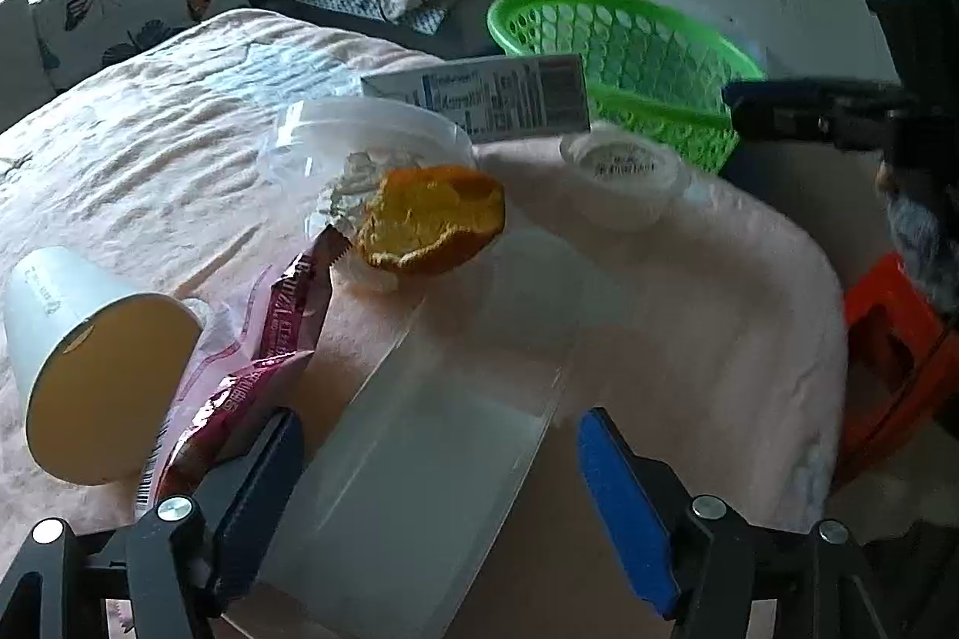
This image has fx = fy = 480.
the white paper cup located at (98,352) to the orange peel located at (432,219) dist - 112 millimetres.
width across the orange peel - 46 millimetres.
the orange peel camera depth - 148 millimetres.
